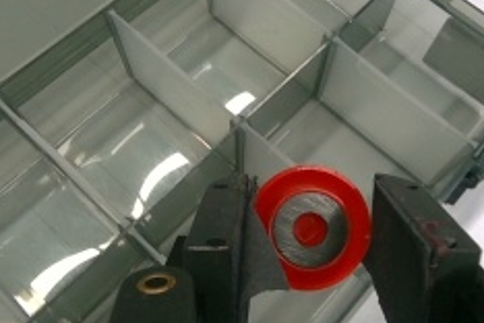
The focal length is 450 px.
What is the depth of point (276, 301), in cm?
16.8
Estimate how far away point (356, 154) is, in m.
0.191
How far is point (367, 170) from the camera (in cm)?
18.9
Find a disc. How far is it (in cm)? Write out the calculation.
Position in the image: (311, 206)
Opposite edges: (293, 168), (343, 278)
Apparent size = sqrt((343 - 293)^2 + (278 - 168)^2) = 121 px
Physical size: about 2.4 cm
Distance = focal length * physical size / apparent size = 450 * 2.4 / 121 = 8.9 cm
